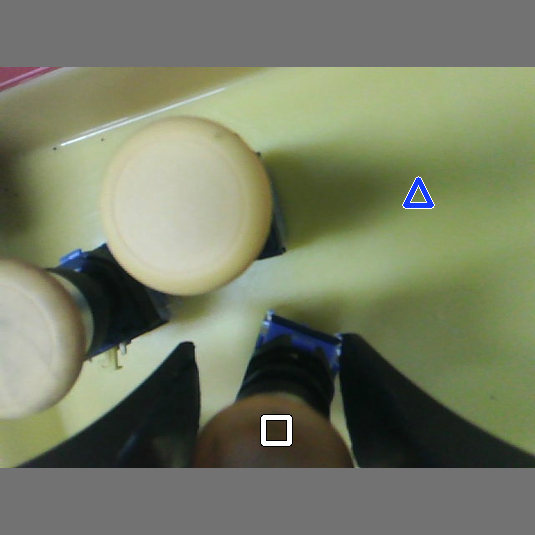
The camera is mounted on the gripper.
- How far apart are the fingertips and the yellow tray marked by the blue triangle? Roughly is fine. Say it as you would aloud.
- nine centimetres
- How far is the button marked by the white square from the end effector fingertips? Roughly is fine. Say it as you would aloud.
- four centimetres
